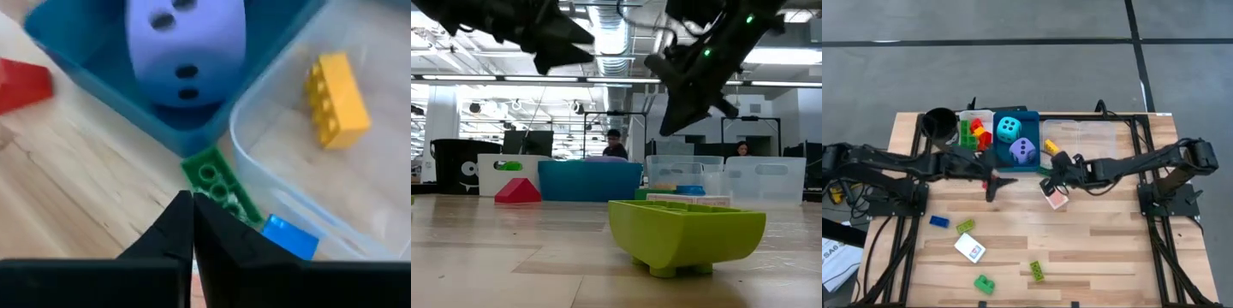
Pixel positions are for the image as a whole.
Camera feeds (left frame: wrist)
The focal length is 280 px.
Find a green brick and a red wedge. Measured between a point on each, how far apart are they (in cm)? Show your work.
Green brick: pixel (222, 183), depth ≈ 19.8 cm
Red wedge: pixel (21, 86), depth ≈ 25.6 cm
Offset in the image plane ≈ 19.2 cm
Depth offset = 25.6 - 19.8 = 5.8 cm
Distance = √(offset in the image plane² + depth offset²) = √(19.2² + 5.8²) = 20.1 cm
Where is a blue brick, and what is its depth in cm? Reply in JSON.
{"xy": [290, 235], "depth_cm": 16.9}
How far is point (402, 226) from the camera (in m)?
0.190
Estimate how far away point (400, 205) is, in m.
0.195
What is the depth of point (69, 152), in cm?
25.2
